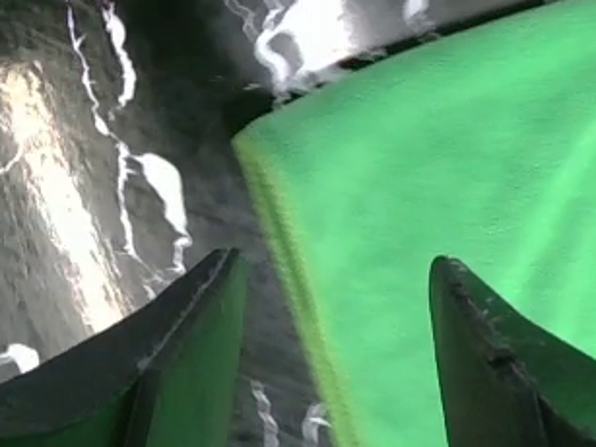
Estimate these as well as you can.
The depth of the surface at (428, 187) is 0.24 metres.
The distance between the lens and the surface at (96, 387) is 0.08 metres.
From where the picture was taken, the surface at (197, 137) is about 0.22 metres away.
The estimated depth of the surface at (152, 325) from the camera is 0.10 metres.
The surface at (499, 26) is at a depth of 0.23 metres.
In this image, the depth of the surface at (499, 35) is roughly 0.23 metres.
The distance separating the surface at (152, 325) and the surface at (499, 26) is roughly 0.16 metres.
The surface at (558, 28) has a depth from the camera of 0.23 metres.
